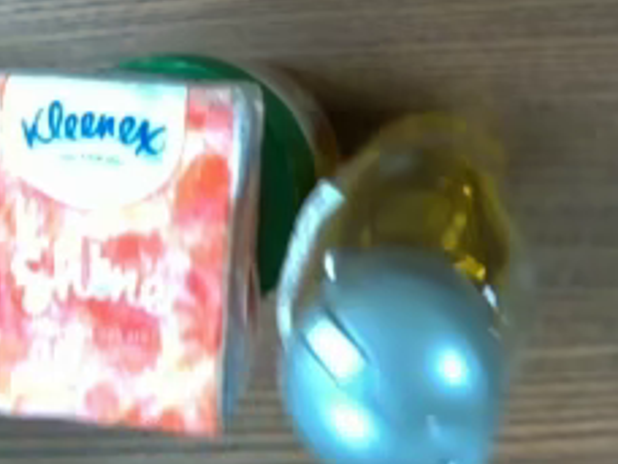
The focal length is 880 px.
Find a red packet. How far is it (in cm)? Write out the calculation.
Position in the image: (123, 153)
Endpoints: (106, 423), (119, 76)
Apparent size = √((119 − 106)² + (423 − 76)²) = 347 px
Actual size ≈ 7.2 cm
Distance from the camera = focal length × actual size ÷ apparent size = 880 × 7.2 ÷ 347 = 18.3 cm
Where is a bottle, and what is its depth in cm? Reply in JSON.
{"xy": [405, 269], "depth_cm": 12.2}
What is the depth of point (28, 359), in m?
0.184
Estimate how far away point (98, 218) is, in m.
0.176
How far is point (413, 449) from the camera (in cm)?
12.0
